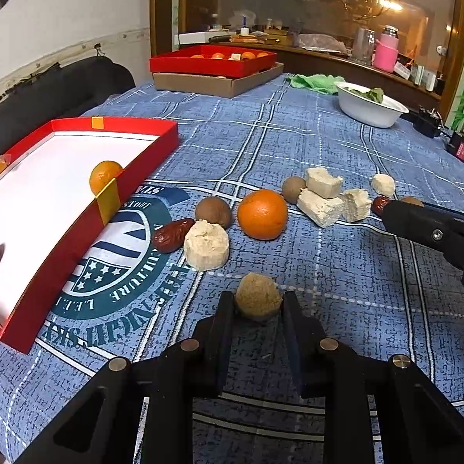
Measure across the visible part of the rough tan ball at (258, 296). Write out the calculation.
True size ≈ 2.3 cm
Edges: (251, 319), (265, 276)
Size in the image = √((265 − 251)² + (319 − 276)²) = 45 px
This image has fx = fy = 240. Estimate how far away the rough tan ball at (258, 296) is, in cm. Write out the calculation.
Distance = focal length × true size / size in the image = 240 × 2.3 / 45 = 12.3 cm
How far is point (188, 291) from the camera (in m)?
0.14
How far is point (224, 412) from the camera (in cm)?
9.1
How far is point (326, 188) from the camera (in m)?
0.16
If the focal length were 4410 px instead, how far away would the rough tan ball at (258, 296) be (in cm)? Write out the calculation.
Distance = focal length × true size / size in the image = 4410 × 2.3 / 45 = 225.4 cm
